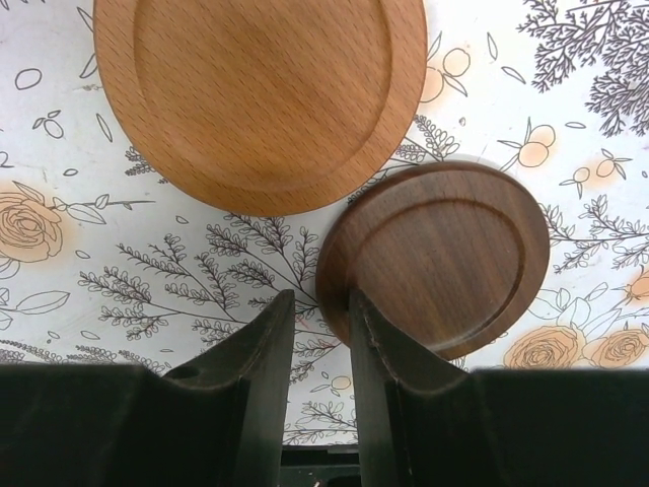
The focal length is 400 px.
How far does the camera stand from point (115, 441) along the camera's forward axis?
30 millimetres

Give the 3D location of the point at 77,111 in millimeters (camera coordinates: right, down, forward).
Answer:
(-72, -40, 115)

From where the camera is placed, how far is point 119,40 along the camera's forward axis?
4.02 inches

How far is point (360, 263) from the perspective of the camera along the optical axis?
0.14m

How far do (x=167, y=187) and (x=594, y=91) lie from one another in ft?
0.47

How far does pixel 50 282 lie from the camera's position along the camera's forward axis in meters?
0.14

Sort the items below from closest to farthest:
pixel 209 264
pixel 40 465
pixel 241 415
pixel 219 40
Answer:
pixel 40 465 < pixel 241 415 < pixel 219 40 < pixel 209 264

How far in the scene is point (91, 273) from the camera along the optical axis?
0.14 m

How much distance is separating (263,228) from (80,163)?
2.37 inches

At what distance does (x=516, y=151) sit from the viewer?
137 millimetres

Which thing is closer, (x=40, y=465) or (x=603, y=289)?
(x=40, y=465)

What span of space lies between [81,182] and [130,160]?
0.02m

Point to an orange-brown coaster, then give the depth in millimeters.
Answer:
(259, 91), 113 millimeters

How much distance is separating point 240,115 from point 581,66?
0.11 m

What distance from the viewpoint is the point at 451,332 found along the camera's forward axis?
0.543 ft

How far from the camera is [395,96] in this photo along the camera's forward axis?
11.6cm

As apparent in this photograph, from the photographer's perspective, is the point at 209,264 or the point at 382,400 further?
the point at 209,264

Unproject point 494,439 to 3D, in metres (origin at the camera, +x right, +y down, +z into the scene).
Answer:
(0.013, 0.015, 0.031)
